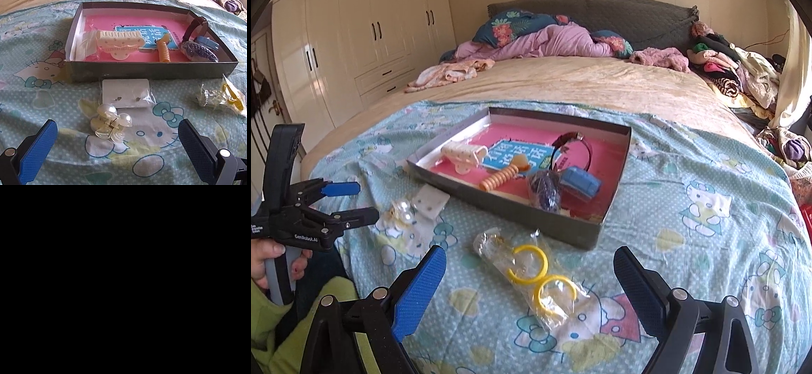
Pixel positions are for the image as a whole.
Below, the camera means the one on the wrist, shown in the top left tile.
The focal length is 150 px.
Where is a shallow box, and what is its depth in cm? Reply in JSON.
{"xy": [148, 70], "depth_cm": 20.1}
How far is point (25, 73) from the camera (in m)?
0.21
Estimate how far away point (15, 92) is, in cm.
18.0
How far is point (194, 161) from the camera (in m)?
0.07
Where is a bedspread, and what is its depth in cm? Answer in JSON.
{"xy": [19, 95], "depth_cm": 17.9}
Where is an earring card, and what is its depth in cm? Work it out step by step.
Location: (126, 93)
Opposite edges: (102, 94), (150, 93)
Size in the image = √((150 - 102)² + (94 - 93)²) = 48 px
Physical size ≈ 6.4 cm
Depth = focal length × physical size / size in the image = 150 × 6.4 / 48 = 20.0 cm
